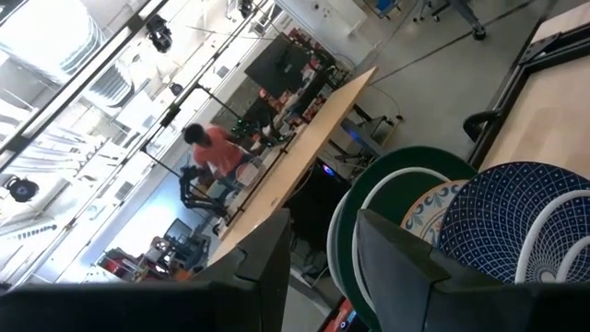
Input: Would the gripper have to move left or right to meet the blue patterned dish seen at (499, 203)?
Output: right
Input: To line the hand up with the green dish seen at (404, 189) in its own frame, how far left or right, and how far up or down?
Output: right by 0.115 metres; down by 0.088 metres
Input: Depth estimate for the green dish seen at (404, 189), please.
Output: 0.354 metres
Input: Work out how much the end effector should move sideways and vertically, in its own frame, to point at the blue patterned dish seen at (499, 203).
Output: right by 0.179 metres; down by 0.070 metres
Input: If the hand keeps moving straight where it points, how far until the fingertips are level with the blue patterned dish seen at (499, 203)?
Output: 0.155 metres
